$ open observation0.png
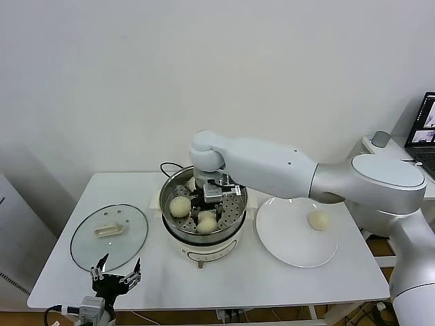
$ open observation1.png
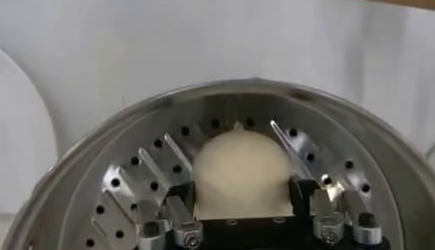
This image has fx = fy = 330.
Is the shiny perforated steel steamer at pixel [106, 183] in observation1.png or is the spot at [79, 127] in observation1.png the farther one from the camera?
spot at [79, 127] in observation1.png
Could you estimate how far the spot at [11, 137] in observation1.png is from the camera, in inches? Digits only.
15.2
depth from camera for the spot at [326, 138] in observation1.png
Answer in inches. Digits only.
10.5
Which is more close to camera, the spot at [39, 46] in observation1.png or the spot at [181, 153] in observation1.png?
spot at [181, 153] in observation1.png
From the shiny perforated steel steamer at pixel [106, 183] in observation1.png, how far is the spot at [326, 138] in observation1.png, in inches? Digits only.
7.1
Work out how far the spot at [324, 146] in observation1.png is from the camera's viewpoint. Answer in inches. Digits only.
10.6
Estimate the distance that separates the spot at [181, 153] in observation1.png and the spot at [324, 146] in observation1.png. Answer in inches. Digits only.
4.6
